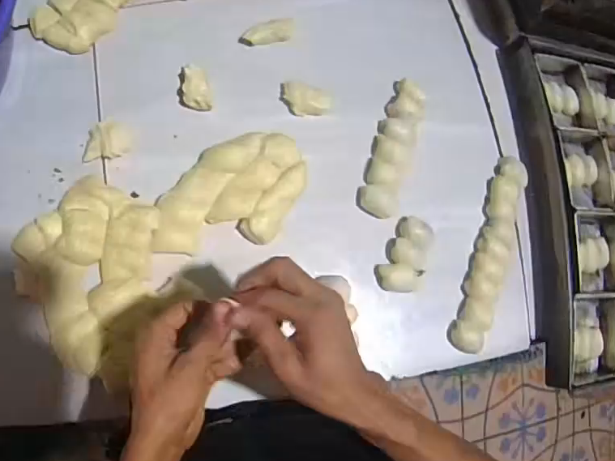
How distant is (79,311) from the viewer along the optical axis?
470 mm

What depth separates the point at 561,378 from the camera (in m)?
0.556

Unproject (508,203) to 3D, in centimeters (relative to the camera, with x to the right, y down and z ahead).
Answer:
(25.8, -3.7, 59.7)

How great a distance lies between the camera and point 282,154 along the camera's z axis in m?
0.541

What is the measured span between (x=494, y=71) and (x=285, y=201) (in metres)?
0.370

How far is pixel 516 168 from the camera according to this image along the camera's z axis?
0.607 metres

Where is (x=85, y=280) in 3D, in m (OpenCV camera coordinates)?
(-0.231, 0.051, 0.481)

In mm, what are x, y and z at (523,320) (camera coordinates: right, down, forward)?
(283, 105, 587)

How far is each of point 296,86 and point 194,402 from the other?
0.377m

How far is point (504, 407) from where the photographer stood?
4.975 ft

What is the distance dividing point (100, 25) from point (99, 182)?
0.680 ft

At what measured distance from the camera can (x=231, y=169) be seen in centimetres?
53.0

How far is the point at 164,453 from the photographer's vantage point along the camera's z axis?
320 mm

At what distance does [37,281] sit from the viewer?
1.523 feet

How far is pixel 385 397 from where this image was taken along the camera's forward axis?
1.144ft
